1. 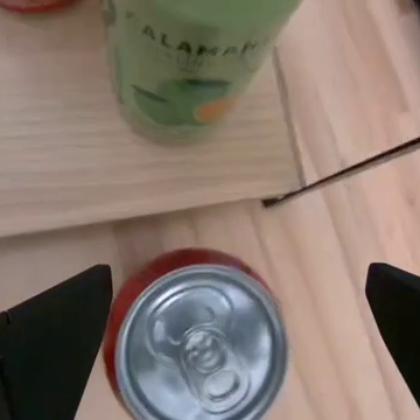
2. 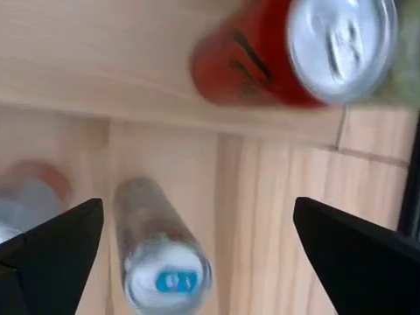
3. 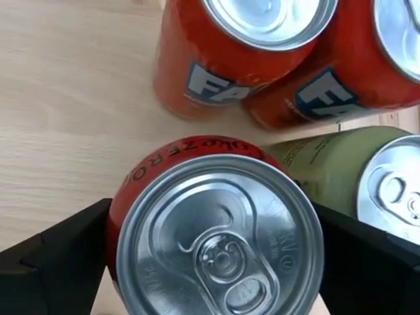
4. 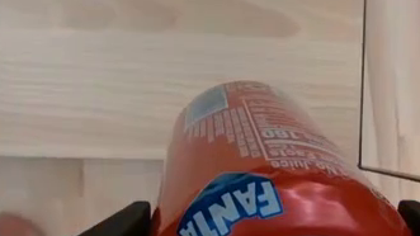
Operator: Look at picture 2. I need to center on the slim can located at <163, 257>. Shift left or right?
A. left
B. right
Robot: A
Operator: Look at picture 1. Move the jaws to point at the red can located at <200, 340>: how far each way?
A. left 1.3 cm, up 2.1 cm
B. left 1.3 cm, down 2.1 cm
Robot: B
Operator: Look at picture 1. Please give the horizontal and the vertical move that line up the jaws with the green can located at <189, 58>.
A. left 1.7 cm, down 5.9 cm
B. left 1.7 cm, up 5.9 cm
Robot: B
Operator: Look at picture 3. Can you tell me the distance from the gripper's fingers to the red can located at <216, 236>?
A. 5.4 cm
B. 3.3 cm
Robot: B
